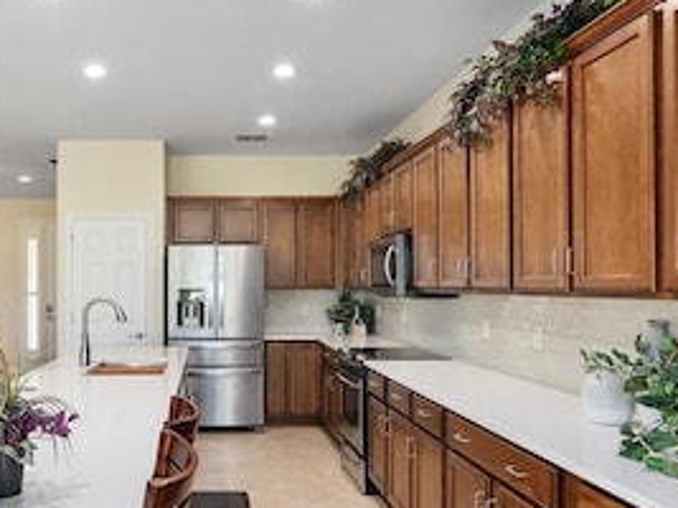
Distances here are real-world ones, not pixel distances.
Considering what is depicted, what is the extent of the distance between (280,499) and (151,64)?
9.64ft

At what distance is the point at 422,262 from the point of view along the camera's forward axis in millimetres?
3984

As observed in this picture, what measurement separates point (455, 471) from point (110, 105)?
139 inches

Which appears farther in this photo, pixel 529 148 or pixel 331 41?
pixel 331 41

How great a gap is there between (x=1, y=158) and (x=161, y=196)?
212cm

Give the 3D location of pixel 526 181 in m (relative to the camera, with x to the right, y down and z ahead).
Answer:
(0.76, -0.30, 2.82)

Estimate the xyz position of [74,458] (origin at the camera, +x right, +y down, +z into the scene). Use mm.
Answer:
(-822, 632, 1692)

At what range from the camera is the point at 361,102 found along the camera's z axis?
15.9 feet

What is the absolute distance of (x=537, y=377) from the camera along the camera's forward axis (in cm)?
326

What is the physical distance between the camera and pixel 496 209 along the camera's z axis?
307 centimetres

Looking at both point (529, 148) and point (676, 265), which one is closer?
point (676, 265)

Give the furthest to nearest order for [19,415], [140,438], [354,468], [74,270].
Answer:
[74,270] → [354,468] → [140,438] → [19,415]

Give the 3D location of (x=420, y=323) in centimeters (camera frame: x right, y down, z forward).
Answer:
(57, 57, 494)

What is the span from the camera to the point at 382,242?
462cm

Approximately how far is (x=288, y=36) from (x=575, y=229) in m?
1.91

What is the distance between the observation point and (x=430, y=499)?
2.97 m

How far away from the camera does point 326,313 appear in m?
6.44

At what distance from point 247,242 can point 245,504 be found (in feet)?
9.34

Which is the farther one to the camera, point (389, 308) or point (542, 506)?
point (389, 308)

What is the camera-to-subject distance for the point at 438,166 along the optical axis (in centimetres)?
376

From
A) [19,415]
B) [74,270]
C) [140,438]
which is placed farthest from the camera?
[74,270]

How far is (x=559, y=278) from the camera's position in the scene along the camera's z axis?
2566mm

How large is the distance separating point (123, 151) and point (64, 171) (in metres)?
0.58
